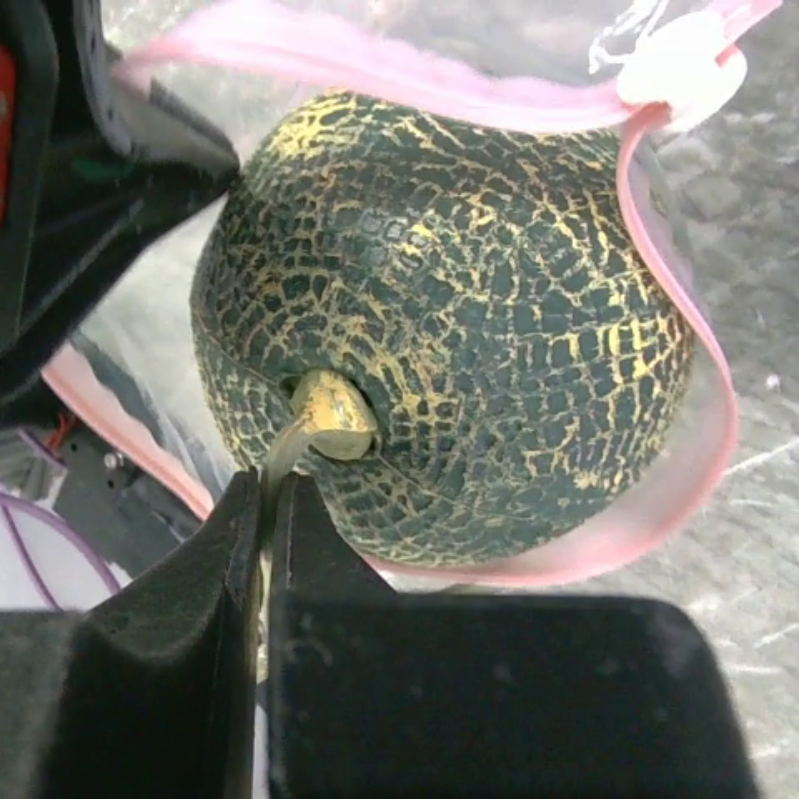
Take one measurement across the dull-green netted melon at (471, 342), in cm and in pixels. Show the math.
Physical size ≈ 10.6 cm
Endpoints: (192, 301), (688, 374)
Size in the image = √((688 − 192)² + (374 − 301)²) = 501 px
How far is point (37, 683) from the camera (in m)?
0.031
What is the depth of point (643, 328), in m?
0.135
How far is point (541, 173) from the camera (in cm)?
13.3
